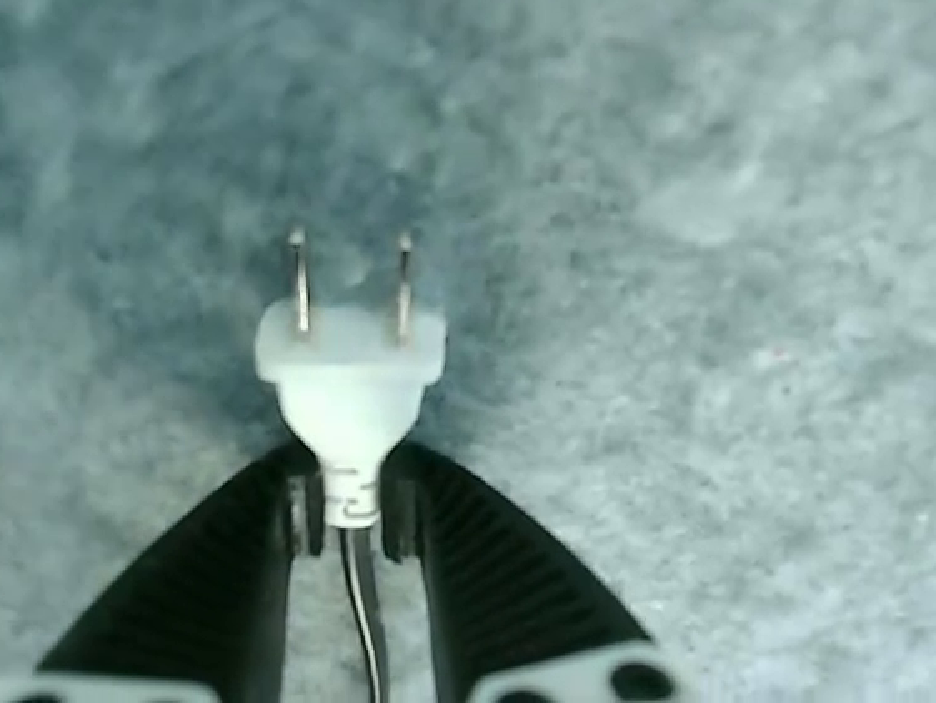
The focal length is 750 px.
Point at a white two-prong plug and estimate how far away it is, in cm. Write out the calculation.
Pixel: (350, 370)
Opposite edges: (257, 341), (421, 401)
Size in the image = sqrt((421 - 257)**2 + (401 - 341)**2) = 175 px
Physical size ~ 2.7 cm
Distance from the camera = focal length * physical size / size in the image = 750 * 2.7 / 175 = 11.6 cm
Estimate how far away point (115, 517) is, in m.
0.139
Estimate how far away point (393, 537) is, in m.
0.115
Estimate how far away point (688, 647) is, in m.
0.150
